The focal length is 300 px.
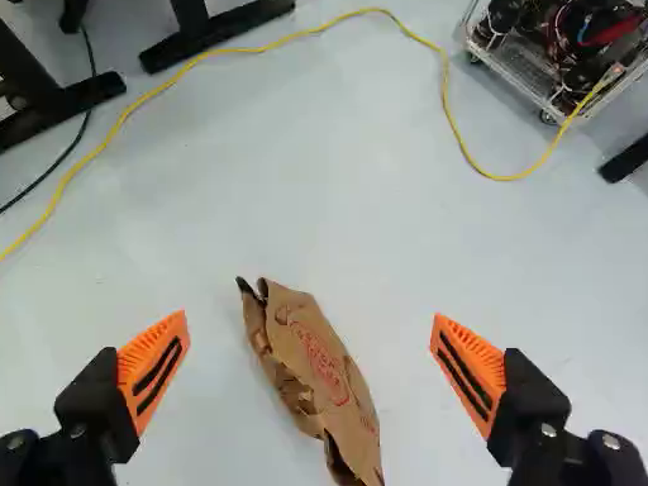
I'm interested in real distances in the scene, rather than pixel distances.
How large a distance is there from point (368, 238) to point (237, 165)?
0.45 meters

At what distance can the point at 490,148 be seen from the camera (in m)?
0.99

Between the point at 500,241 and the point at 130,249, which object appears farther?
the point at 500,241

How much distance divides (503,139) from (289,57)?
761 millimetres

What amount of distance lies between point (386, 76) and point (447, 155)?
349 millimetres

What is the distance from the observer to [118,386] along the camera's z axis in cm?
11.3

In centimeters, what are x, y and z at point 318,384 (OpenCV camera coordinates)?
(-1.0, 22.5, 47.2)

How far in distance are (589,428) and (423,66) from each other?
116.6 centimetres

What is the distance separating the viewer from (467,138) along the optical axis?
1.00 meters

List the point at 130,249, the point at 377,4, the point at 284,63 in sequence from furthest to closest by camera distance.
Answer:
the point at 377,4
the point at 284,63
the point at 130,249

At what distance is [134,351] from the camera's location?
0.438 feet

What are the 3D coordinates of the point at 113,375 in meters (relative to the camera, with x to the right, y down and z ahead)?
(-0.087, 0.054, 0.117)

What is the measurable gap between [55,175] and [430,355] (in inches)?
46.17

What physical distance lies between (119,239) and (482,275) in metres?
1.01

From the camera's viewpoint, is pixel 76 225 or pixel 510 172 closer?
pixel 76 225

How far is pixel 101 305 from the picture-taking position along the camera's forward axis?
0.74m

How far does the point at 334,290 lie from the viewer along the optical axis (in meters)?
0.80

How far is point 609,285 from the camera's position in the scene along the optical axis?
0.87m

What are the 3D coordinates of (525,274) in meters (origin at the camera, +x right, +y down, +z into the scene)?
(0.561, 0.087, 0.861)

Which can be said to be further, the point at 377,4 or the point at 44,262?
the point at 377,4

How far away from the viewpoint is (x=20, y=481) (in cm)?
8.2

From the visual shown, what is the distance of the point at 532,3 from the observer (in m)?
0.94

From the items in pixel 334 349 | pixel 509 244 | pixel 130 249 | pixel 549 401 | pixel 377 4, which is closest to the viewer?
pixel 549 401
